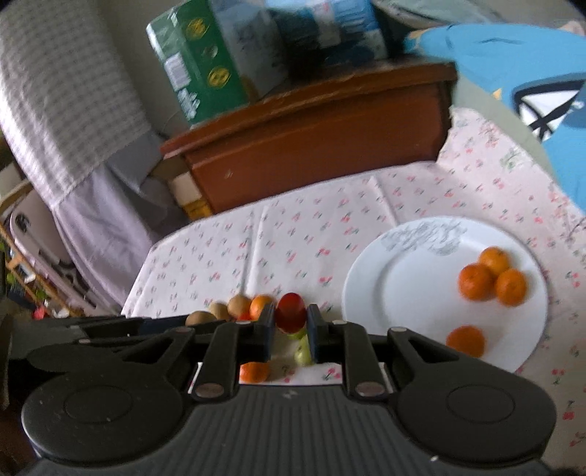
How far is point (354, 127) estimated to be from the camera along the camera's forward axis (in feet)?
1.269

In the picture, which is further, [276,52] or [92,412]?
[276,52]

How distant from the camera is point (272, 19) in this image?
47.9 cm

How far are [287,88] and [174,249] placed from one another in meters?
0.349

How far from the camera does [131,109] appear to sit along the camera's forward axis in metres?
0.577

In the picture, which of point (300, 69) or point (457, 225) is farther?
point (300, 69)

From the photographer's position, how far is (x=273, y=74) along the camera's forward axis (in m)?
0.469

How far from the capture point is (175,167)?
0.690m

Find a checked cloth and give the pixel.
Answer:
(66,110)

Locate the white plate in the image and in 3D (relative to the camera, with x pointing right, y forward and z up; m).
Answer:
[403,293], at (0.112, 0.250, -0.047)

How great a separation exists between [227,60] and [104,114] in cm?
40.8

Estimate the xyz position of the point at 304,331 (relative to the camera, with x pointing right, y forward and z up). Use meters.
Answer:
(0.014, 0.243, -0.079)

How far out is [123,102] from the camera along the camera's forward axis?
54.3cm

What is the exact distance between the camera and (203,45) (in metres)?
0.301

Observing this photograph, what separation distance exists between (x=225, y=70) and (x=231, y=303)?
1.054 feet

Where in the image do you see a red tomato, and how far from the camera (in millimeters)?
(291, 311), 135 millimeters

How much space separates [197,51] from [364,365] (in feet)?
1.397

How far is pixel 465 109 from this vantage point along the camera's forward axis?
0.971ft

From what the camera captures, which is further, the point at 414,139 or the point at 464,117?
the point at 414,139

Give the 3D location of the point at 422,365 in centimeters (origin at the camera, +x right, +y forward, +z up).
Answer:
(3.6, 6.2, -3.2)
